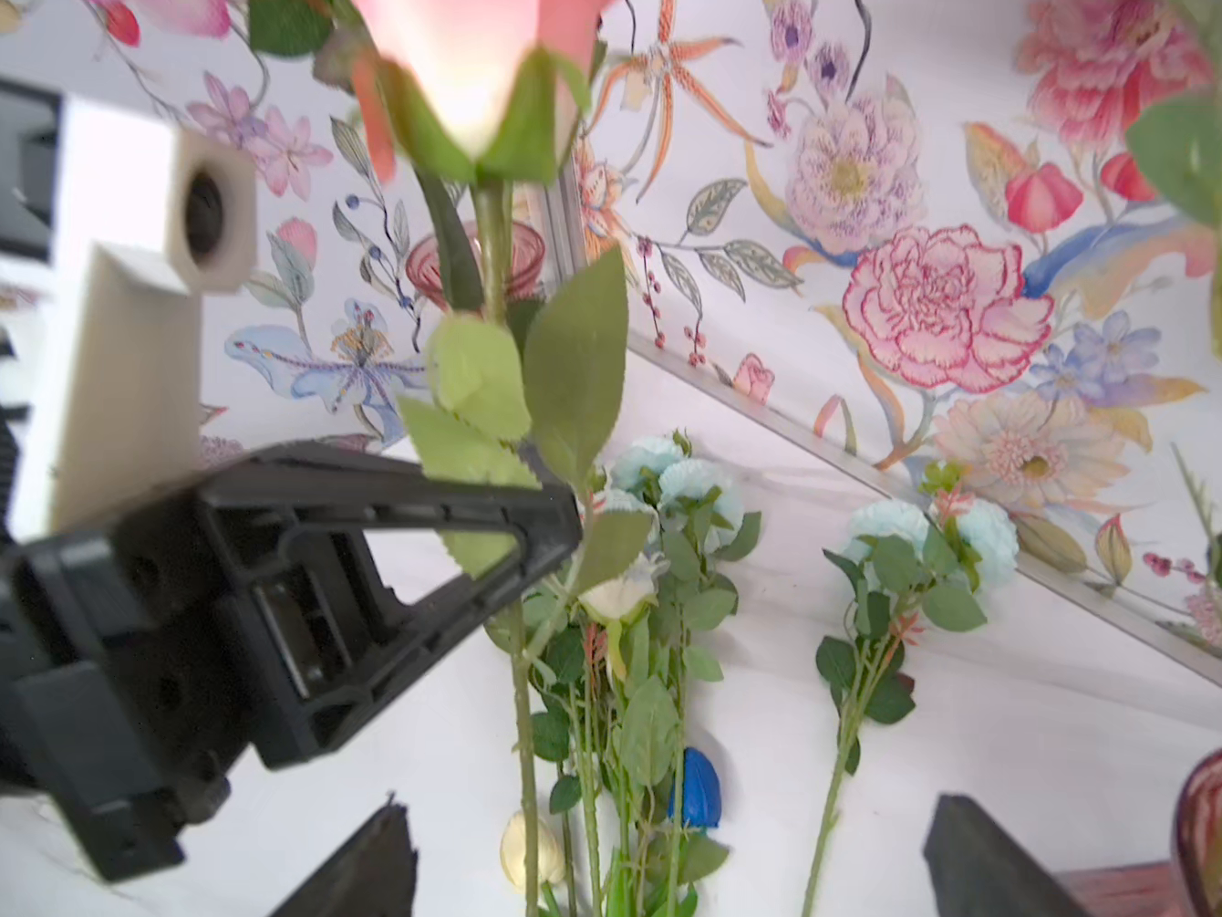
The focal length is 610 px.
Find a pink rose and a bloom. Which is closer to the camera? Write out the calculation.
Pink rose: at (460, 26), depth ~ 10.8 cm
Bloom: at (939, 310), depth ~ 47.0 cm
Compare the depths: 10.8 < 47.0
Answer: pink rose
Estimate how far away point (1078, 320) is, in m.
0.406
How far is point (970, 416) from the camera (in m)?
0.498
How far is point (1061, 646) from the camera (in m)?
0.457
